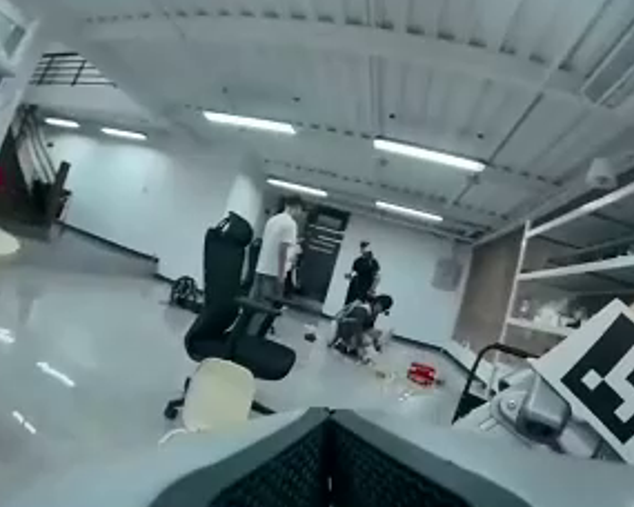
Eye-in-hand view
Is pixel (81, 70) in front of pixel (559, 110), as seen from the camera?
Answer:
No
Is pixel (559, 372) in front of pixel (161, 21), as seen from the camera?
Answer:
Yes
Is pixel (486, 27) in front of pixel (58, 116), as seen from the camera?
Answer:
Yes
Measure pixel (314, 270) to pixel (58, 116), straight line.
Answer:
Roughly 5.9m
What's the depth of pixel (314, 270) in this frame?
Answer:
Roughly 6.2m
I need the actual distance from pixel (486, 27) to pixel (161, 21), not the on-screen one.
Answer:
Roughly 2.9m
